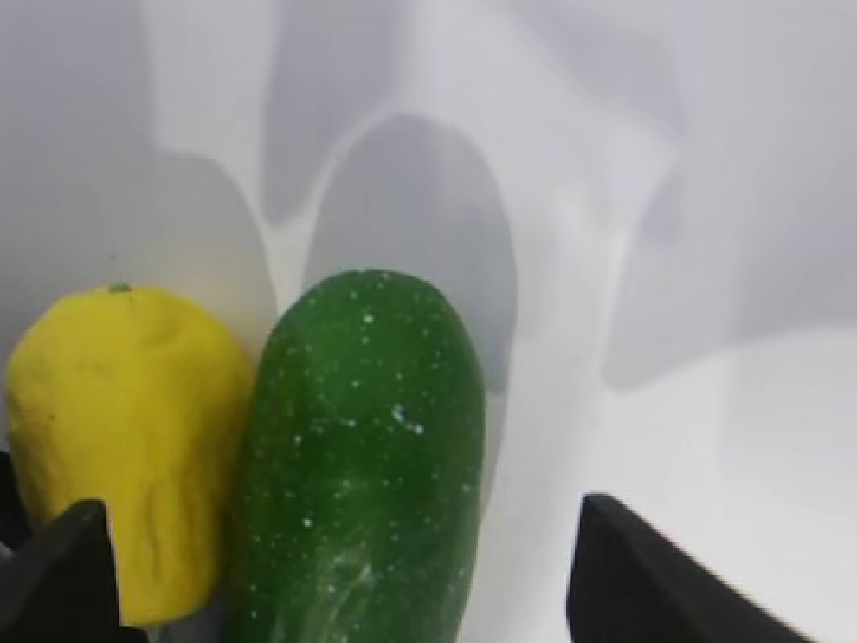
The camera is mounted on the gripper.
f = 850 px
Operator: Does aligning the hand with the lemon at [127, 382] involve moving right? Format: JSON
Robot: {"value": false}
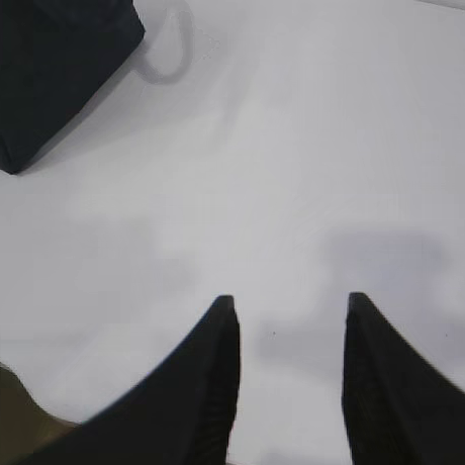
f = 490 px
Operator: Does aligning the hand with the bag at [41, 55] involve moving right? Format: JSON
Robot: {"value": false}
